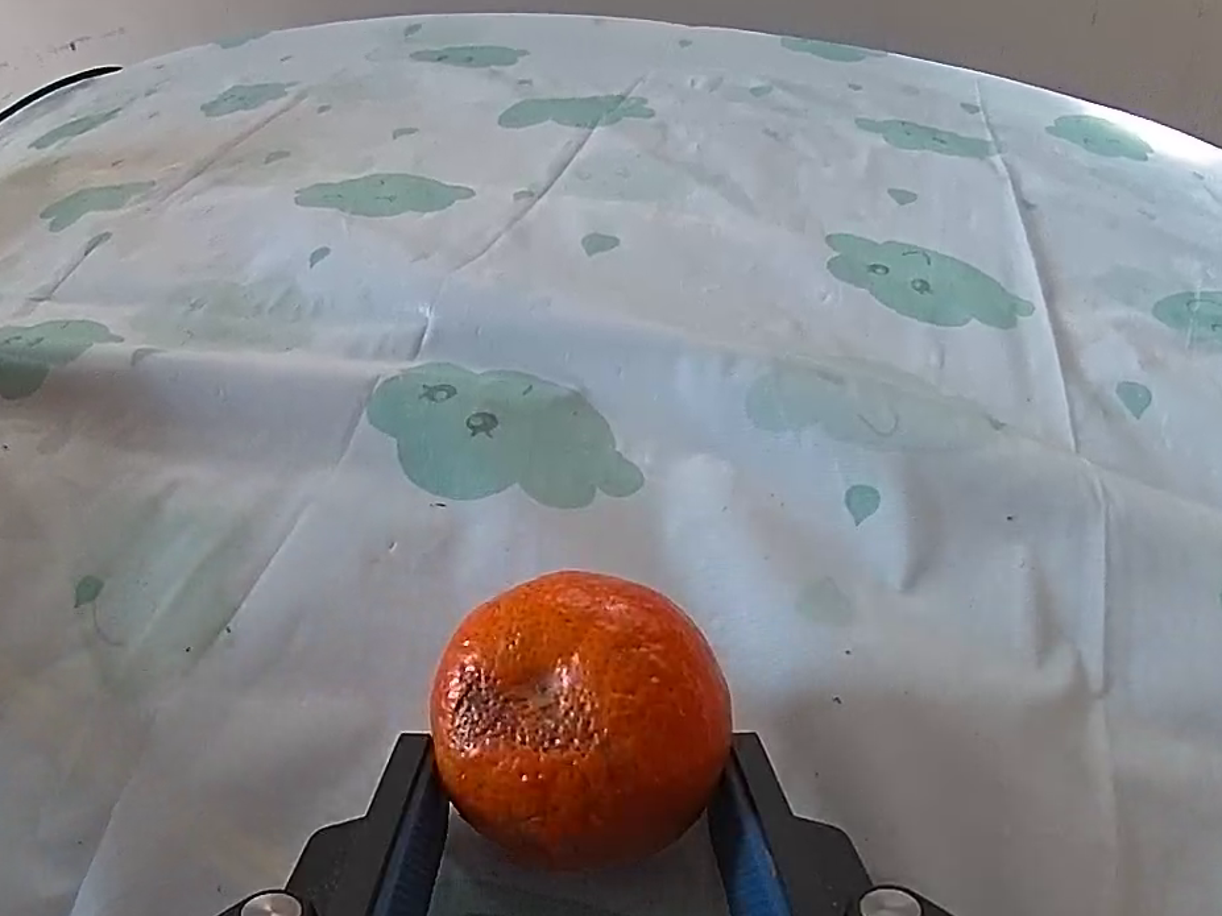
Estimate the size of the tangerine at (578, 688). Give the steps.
Real size ≈ 4.1 cm
Endpoints: (569, 571), (592, 868)
Size in the image = √((592 - 569)² + (868 - 571)²) = 298 px
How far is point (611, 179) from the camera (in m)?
0.265
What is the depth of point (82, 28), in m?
0.843
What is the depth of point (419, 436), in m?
0.180
